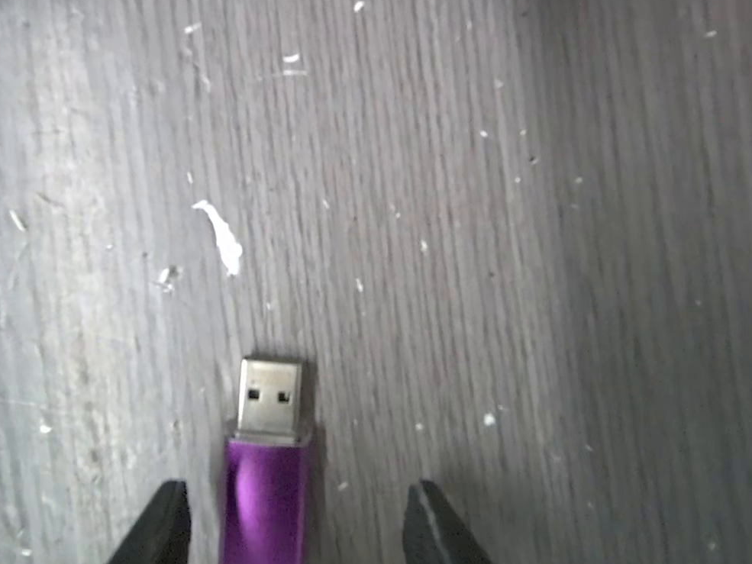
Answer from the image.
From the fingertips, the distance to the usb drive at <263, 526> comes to 1.2 centimetres.
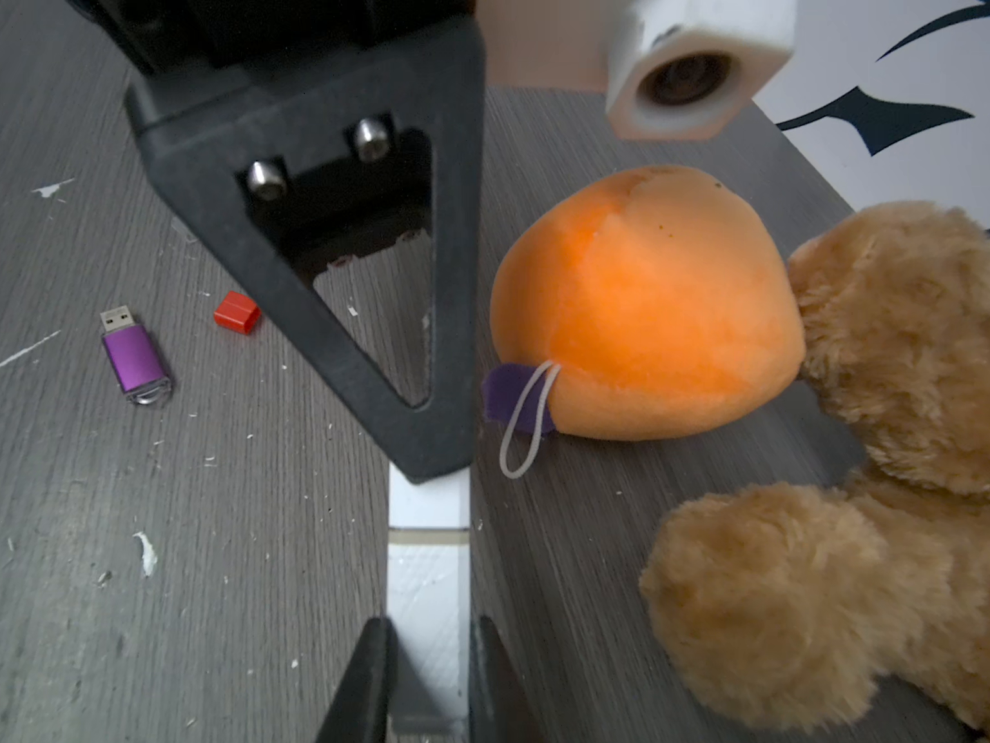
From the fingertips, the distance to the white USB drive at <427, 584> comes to 1.5 centimetres.
